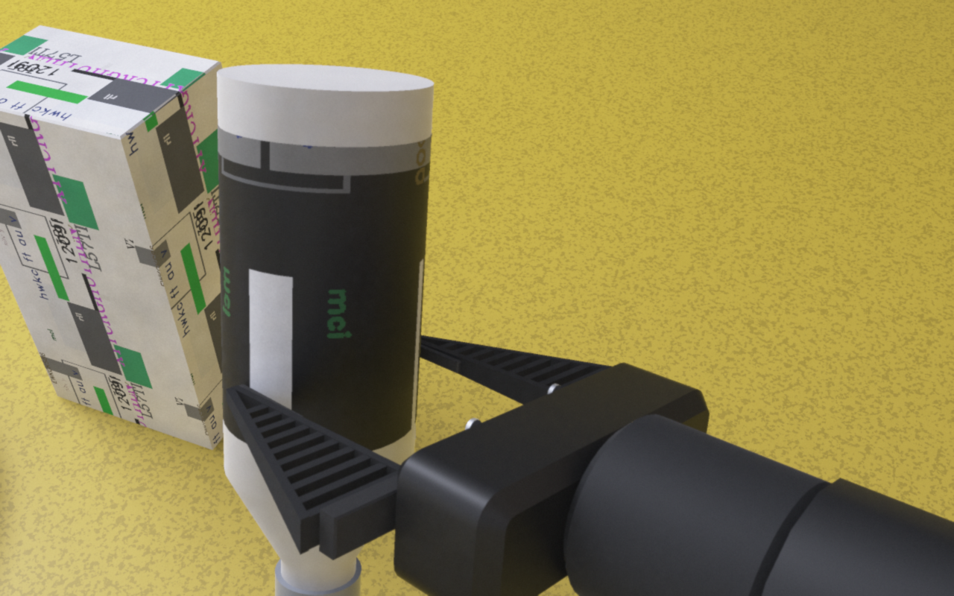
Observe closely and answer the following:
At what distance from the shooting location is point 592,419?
0.812 ft

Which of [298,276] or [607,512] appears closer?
[607,512]

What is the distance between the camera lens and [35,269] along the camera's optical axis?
423 millimetres

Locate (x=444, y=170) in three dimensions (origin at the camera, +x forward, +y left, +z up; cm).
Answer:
(63.8, 2.1, 8.4)

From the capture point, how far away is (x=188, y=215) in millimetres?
396

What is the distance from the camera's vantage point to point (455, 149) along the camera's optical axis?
657mm

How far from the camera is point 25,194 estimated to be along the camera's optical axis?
39.1 centimetres

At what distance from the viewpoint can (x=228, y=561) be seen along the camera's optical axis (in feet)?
1.355

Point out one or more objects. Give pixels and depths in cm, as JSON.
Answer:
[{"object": "box", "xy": [115, 224], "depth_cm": 38.0}]

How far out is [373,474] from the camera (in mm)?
242

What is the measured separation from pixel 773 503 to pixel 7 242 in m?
0.347

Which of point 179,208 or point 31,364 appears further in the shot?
point 31,364

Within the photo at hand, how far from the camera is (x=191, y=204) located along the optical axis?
396mm

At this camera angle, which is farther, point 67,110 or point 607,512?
point 67,110

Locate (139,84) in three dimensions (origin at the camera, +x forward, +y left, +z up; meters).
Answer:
(0.377, 0.131, 0.083)

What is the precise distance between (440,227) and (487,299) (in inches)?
2.86

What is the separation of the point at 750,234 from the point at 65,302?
0.380m

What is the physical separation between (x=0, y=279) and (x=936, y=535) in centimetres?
52.3
